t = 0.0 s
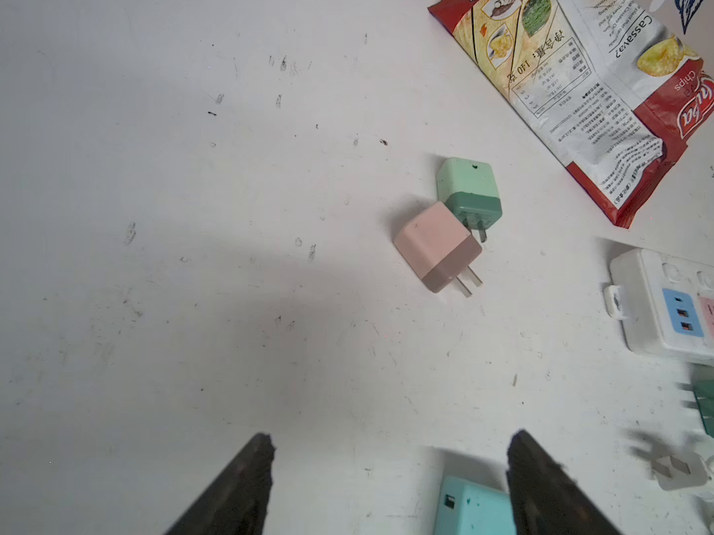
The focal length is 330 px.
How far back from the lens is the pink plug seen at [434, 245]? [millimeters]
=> 211
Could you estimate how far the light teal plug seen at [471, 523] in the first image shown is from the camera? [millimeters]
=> 161
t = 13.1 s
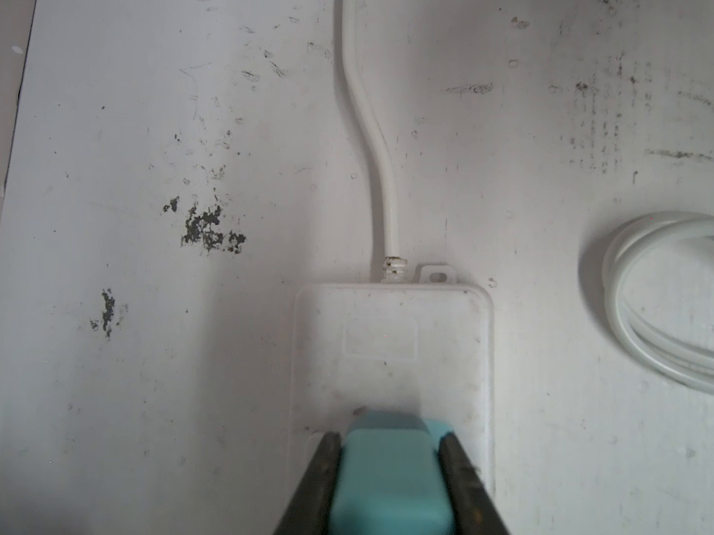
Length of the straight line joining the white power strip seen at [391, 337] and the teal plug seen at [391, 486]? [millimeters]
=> 54
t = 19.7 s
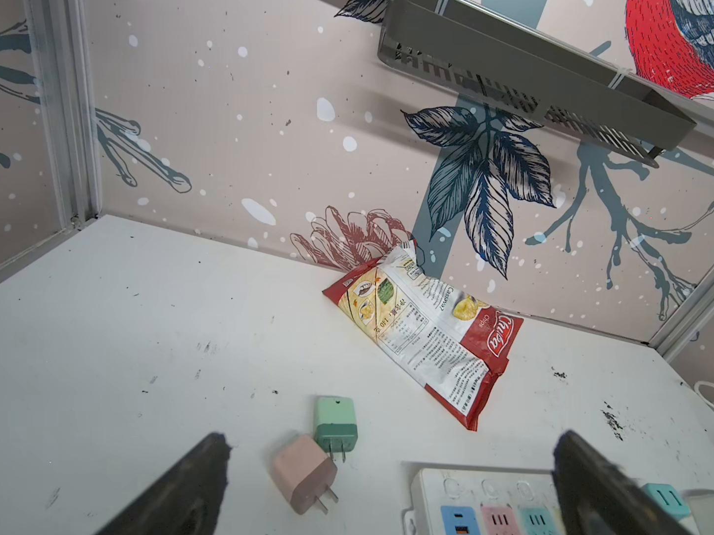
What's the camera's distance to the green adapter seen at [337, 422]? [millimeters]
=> 348
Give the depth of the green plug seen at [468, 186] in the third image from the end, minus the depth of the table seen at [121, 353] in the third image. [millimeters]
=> -151
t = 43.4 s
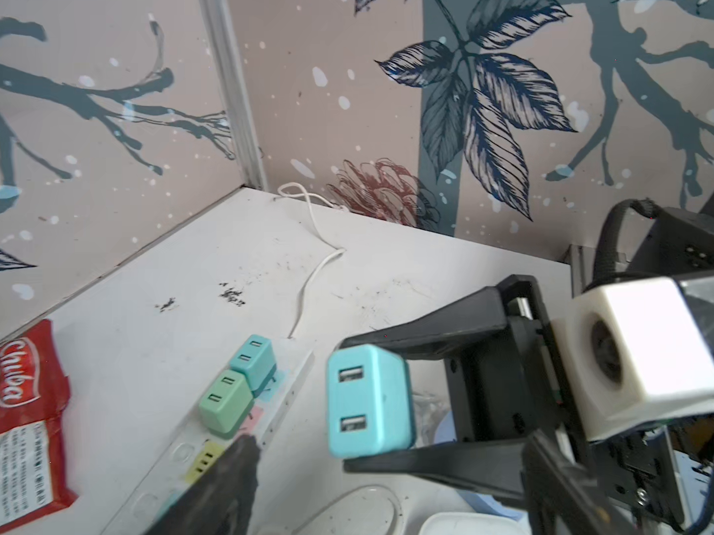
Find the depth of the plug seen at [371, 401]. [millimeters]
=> 136
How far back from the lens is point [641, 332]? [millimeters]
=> 82
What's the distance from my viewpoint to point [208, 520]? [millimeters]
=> 75
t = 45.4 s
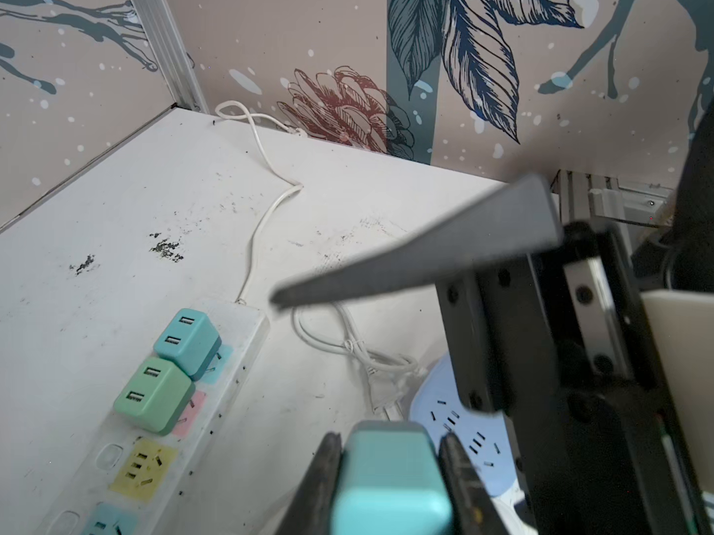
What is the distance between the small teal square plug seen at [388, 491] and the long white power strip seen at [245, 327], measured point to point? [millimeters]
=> 299
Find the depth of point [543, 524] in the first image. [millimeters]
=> 73
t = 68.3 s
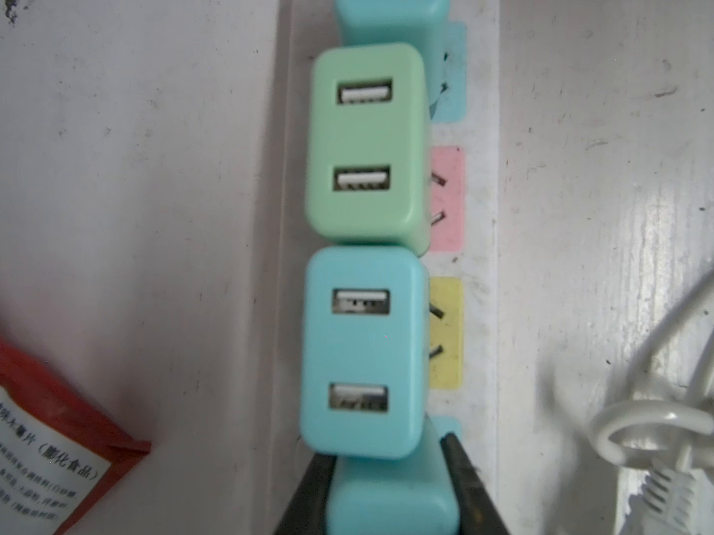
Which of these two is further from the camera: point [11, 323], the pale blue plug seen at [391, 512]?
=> point [11, 323]
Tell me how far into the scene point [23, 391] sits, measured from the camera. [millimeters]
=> 156
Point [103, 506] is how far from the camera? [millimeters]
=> 172
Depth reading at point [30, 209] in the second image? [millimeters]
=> 280
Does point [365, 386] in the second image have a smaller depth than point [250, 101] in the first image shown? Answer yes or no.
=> Yes.
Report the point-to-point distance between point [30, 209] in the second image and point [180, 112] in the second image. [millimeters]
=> 157
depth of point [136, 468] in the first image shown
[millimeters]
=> 164
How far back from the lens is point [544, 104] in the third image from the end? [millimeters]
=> 474
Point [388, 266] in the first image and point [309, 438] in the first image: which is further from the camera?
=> point [388, 266] in the first image
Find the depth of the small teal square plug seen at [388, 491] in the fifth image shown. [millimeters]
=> 70
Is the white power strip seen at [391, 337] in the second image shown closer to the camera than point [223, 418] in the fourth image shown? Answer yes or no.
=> Yes.
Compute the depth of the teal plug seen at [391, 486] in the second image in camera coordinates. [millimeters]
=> 72
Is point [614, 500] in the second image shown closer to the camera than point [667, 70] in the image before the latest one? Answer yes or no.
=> Yes.
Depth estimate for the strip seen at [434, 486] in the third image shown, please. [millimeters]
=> 315
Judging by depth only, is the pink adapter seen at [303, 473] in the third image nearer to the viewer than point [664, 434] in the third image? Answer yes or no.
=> Yes.
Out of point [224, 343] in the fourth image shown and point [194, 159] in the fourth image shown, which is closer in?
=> point [224, 343] in the fourth image shown
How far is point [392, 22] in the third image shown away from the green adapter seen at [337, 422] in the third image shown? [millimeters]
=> 392
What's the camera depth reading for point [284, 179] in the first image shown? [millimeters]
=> 233
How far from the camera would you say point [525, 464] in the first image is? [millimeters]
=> 80
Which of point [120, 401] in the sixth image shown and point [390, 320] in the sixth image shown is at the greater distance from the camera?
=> point [120, 401] in the sixth image shown
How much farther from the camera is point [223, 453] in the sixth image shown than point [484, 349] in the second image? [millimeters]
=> 47
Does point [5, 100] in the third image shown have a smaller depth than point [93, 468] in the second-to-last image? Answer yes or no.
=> No.
